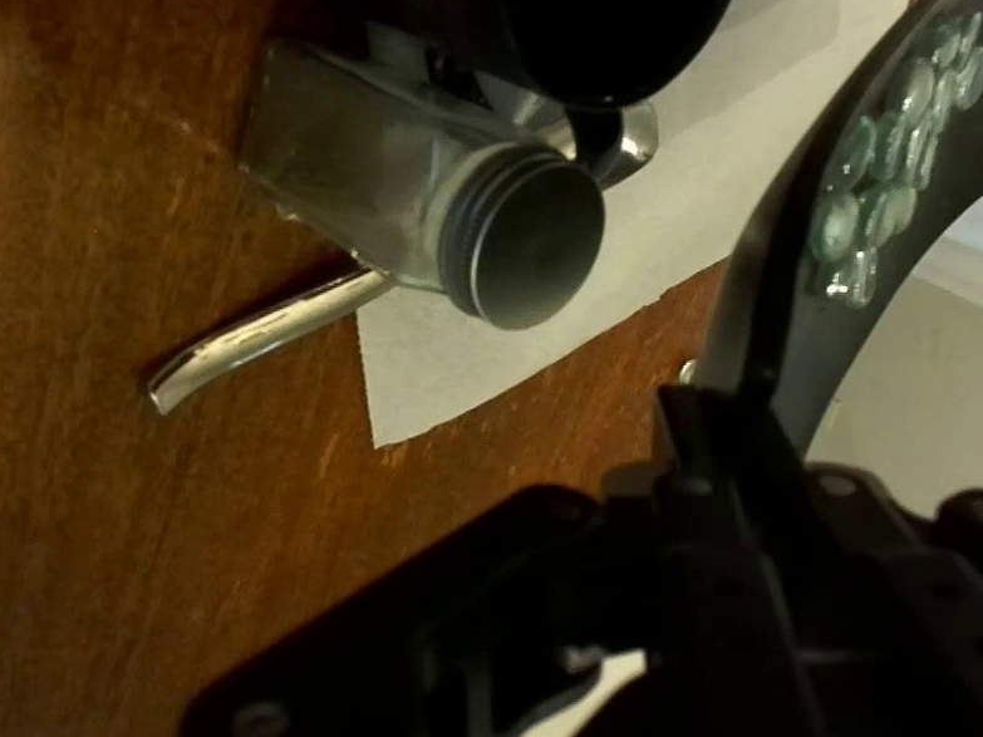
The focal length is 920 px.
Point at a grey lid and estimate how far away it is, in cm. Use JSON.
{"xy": [522, 227], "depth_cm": 20.5}
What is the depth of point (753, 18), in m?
0.396
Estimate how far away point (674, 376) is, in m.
0.493
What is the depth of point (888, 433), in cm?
194.9
